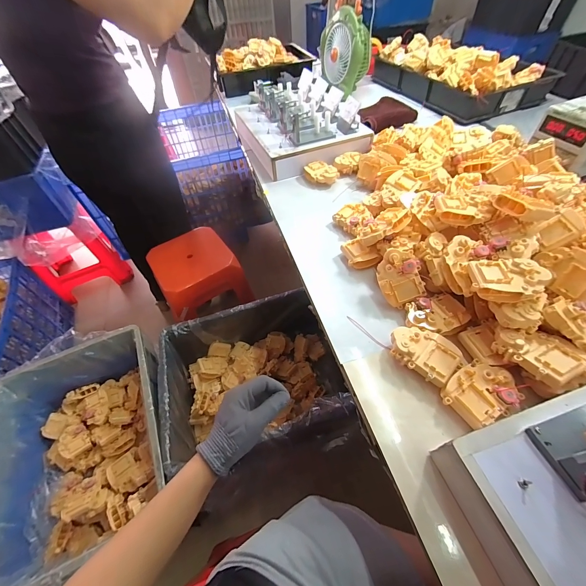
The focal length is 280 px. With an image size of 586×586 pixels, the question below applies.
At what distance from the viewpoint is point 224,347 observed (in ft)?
3.146

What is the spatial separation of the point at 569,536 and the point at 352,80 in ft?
4.378

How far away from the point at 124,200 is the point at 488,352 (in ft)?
3.911

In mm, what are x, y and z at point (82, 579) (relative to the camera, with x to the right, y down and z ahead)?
(-194, 264, 257)

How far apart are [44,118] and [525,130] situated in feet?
4.888

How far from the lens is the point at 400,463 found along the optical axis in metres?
0.361

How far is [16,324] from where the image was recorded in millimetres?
1045

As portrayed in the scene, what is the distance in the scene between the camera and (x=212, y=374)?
89.1cm

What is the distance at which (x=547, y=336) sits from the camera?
39.2 cm

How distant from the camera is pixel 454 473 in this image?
1.051 ft

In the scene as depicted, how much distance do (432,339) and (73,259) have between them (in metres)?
2.040

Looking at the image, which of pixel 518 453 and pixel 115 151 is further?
pixel 115 151

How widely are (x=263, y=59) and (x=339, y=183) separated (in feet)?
2.658

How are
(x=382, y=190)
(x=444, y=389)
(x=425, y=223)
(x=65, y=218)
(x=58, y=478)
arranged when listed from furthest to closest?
(x=65, y=218)
(x=58, y=478)
(x=382, y=190)
(x=425, y=223)
(x=444, y=389)

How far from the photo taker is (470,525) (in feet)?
1.044

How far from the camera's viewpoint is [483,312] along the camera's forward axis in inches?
18.22

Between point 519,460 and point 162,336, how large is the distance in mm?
848

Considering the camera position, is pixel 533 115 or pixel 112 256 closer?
pixel 533 115

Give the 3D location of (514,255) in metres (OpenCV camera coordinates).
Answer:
(0.347, -0.058, 0.436)

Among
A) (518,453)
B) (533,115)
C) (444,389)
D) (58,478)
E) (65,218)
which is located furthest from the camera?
(65,218)

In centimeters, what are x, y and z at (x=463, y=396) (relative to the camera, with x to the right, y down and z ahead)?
(23.2, 14.1, 37.9)

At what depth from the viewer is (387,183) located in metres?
0.648
